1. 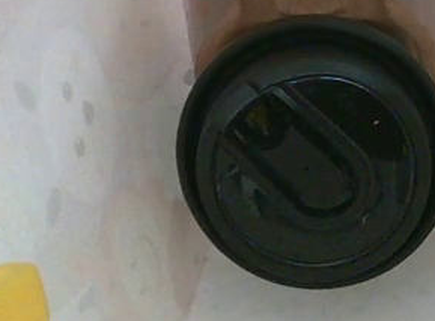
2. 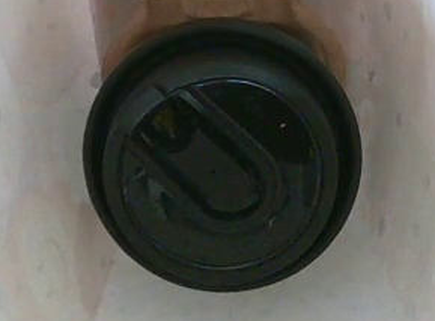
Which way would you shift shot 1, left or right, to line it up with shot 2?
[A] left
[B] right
[A] left
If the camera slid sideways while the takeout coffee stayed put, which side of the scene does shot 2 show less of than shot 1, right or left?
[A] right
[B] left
[B] left
